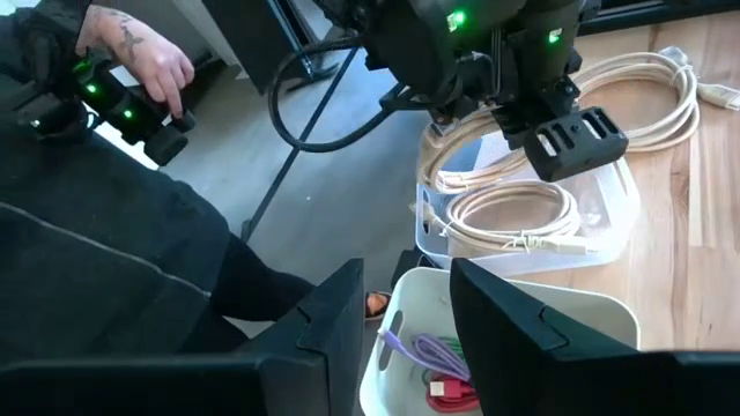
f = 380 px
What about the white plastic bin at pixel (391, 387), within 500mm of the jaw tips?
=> yes
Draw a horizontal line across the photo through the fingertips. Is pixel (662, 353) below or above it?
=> below
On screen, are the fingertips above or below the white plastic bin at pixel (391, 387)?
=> above
